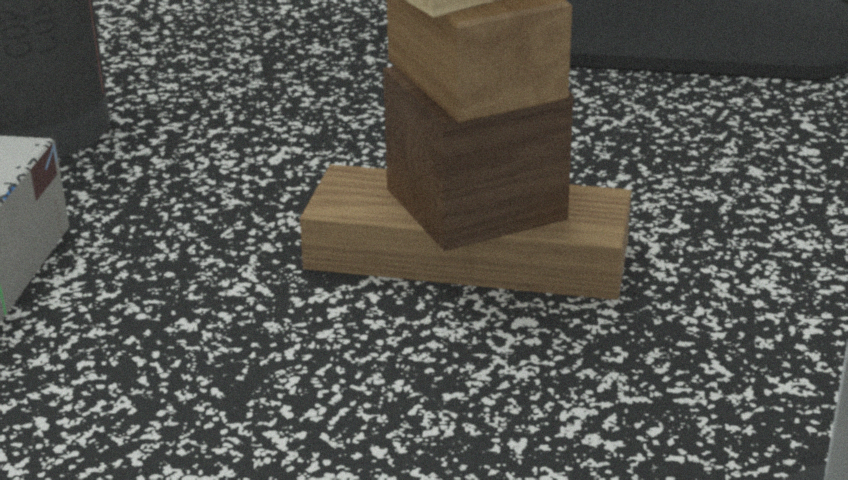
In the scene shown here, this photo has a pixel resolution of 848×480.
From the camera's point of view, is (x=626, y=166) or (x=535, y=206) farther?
(x=626, y=166)

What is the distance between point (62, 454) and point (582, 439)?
0.514 feet

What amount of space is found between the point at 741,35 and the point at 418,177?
247 millimetres

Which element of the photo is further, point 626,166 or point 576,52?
point 576,52

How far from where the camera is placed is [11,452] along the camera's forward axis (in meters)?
0.423

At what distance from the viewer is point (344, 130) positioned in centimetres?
60.5

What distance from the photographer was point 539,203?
19.06 inches

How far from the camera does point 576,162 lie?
1.892 ft

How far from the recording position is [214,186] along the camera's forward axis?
1.850 feet

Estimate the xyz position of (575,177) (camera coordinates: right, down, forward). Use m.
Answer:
(0.061, -0.025, 0.566)

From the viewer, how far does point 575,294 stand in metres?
0.491

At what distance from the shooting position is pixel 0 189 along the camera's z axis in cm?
48.4

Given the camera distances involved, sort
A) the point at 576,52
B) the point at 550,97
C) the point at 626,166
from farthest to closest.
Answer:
the point at 576,52
the point at 626,166
the point at 550,97

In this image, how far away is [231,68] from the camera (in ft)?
2.174

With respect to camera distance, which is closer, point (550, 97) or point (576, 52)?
point (550, 97)

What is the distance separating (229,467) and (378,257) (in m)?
0.112

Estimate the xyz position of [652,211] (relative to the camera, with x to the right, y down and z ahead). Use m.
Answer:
(0.088, -0.011, 0.541)

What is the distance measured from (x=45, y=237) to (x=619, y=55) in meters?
0.278

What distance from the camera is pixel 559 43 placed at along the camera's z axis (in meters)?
0.452

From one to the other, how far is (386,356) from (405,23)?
111 mm

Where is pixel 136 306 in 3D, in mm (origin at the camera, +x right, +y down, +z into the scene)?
(-100, 23, 490)

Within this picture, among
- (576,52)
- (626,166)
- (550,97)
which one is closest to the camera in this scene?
(550,97)

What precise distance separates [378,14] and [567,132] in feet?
0.870
